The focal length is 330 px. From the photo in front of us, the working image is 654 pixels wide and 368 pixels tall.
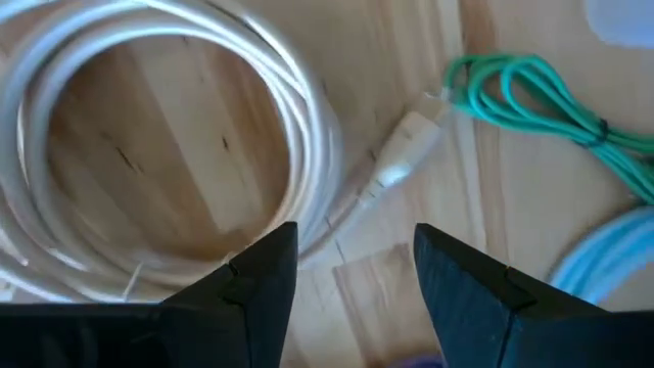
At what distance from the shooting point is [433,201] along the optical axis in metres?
0.172

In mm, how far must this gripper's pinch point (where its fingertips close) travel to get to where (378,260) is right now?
74

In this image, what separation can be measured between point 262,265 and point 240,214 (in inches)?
3.46

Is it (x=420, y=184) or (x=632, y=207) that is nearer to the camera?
(x=420, y=184)

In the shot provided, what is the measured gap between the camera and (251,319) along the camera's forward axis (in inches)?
2.37

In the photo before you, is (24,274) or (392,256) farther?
(392,256)

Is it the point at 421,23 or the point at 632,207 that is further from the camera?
the point at 632,207

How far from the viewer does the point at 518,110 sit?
149 millimetres

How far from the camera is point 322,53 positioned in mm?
138

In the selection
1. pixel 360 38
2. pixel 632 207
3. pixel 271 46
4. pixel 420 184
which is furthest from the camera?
pixel 632 207

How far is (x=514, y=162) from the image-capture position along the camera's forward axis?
17.1cm

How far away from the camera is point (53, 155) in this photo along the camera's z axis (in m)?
0.135

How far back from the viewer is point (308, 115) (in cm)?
12.8

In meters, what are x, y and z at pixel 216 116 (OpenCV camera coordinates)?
(-0.048, -0.030, 0.140)

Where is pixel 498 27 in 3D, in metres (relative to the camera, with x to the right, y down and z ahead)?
(0.075, -0.071, 0.146)

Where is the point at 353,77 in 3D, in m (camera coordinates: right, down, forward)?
(0.010, -0.047, 0.143)

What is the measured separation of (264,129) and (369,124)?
0.047 m

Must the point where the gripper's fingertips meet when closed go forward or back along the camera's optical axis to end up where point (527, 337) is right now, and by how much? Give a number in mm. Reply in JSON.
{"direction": "back", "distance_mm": 54}

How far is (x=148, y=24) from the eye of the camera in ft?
0.371

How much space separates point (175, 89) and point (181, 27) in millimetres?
28

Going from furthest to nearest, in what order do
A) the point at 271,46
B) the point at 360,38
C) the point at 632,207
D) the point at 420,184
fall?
the point at 632,207, the point at 420,184, the point at 360,38, the point at 271,46

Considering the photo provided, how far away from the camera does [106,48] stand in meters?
0.124

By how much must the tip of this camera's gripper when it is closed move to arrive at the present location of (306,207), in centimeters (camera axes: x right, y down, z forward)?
(-2.0, -1.0, 3.4)

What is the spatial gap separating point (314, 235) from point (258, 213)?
2.9 centimetres

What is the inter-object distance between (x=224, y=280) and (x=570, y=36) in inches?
7.15

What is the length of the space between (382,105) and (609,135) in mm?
118

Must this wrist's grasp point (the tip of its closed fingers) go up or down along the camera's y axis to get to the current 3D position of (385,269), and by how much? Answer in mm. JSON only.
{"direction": "down", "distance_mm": 26}
